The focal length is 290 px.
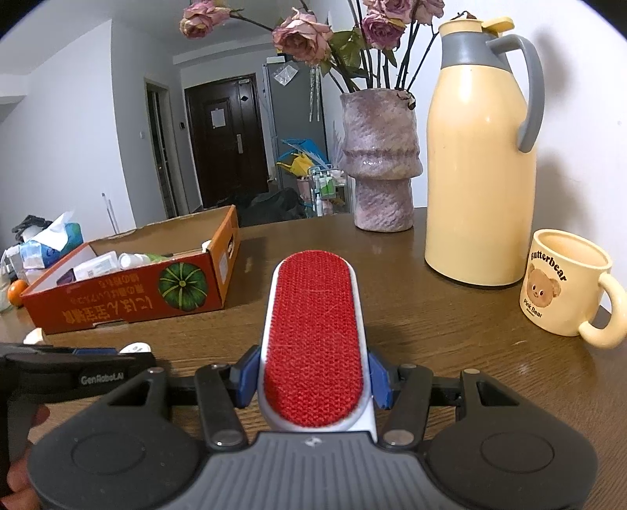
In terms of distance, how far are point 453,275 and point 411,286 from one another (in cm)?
5.4

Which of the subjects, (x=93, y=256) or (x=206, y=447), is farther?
(x=93, y=256)

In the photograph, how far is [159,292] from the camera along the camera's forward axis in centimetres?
28.9

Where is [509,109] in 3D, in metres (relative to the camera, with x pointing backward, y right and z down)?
(-0.203, 0.195, -0.173)

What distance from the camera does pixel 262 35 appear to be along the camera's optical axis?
10.305ft

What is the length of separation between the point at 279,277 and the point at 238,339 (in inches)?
4.92

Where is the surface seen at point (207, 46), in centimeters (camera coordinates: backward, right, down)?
(-308.3, -162.1, -357.4)

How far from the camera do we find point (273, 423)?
0.104 m

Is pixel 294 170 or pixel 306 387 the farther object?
pixel 294 170

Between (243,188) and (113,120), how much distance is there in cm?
267.1

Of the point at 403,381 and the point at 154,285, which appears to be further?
the point at 154,285

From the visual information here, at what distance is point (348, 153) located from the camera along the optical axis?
1.460 ft

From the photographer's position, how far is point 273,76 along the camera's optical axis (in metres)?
2.343

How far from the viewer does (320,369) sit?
12.0 cm

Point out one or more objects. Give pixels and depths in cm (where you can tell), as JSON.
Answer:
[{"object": "mug", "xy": [564, 288], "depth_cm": 18.4}, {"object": "tissue pack", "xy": [51, 244]}, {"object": "red lint brush", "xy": [313, 337], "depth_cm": 13.3}, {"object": "table", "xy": [450, 337], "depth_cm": 23.5}, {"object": "thermos", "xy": [480, 156], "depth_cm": 23.8}]

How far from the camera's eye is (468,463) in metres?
0.044

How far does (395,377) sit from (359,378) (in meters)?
0.024

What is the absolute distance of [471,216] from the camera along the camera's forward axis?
0.891 feet
